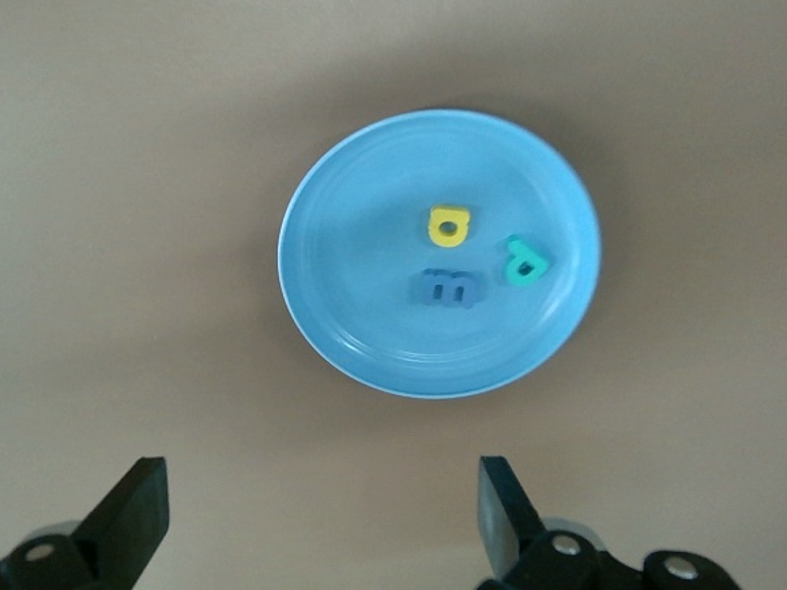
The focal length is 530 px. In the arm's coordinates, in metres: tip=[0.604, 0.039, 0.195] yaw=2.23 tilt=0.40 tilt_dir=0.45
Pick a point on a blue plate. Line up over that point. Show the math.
Blue plate: pixel (433, 304)
Spot straight below the gripper: (367, 224)
Error right in the image ~ 0.044 m
Error up in the image ~ -0.056 m
Image right, in the arm's axes = (cos(yaw), sin(yaw)) = (cos(2.23), sin(2.23)) = (-0.612, 0.790)
Image up, in the arm's axes = (-sin(yaw), cos(yaw)) = (-0.790, -0.612)
Move = error right * image right + error up * image up = 0.044 * (-0.612, 0.790) + (-0.056) * (-0.790, -0.612) = (0.017, 0.069) m
Target = tip + move = (0.604, 0.039) + (0.017, 0.069) = (0.621, 0.108) m
Length of the move = sqrt(0.017**2 + 0.069**2) = 0.071 m
Lined up to begin with (within 0.02 m)? 0.071 >= 0.02, so no
